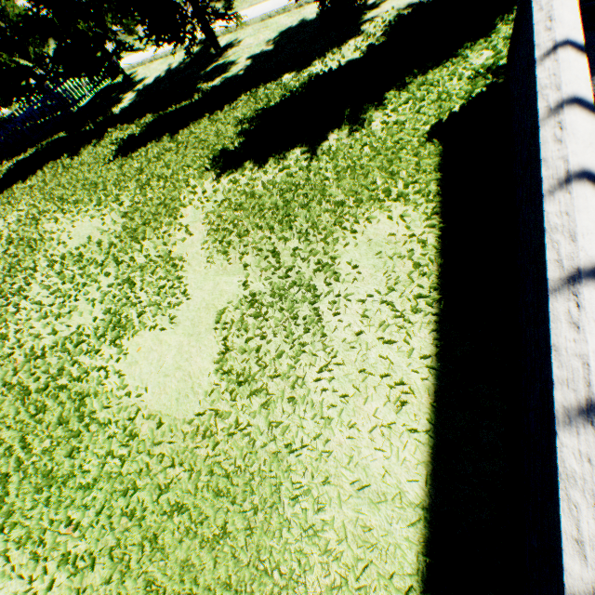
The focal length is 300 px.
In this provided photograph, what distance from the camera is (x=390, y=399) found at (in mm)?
2830

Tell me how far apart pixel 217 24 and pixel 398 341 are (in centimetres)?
1692

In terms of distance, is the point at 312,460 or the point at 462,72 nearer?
the point at 312,460

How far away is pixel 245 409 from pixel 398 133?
191 inches

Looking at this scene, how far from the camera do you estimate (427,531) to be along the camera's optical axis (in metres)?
2.28

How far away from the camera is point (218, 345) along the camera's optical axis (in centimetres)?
387

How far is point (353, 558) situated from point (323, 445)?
82 centimetres

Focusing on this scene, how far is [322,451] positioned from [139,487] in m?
2.07

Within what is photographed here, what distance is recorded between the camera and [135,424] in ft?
12.1

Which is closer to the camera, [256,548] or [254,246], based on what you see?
[256,548]

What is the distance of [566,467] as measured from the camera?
1.50m

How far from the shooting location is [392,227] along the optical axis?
3.90 m

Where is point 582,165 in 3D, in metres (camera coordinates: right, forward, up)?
(2.03, 2.12, 0.94)

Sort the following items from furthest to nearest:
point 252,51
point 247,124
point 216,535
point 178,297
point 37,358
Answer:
1. point 252,51
2. point 247,124
3. point 37,358
4. point 178,297
5. point 216,535

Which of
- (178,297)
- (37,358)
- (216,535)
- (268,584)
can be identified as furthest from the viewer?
(37,358)

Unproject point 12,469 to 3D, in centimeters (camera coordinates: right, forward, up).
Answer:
(-379, 396, -228)

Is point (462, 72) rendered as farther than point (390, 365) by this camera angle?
Yes

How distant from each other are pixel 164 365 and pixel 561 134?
4746 mm

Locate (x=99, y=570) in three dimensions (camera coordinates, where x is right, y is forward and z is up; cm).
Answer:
(-197, 297, -273)

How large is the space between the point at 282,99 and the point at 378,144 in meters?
3.96

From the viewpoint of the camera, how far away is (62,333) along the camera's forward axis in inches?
203

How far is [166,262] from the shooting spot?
5.12 m

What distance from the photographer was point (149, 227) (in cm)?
586
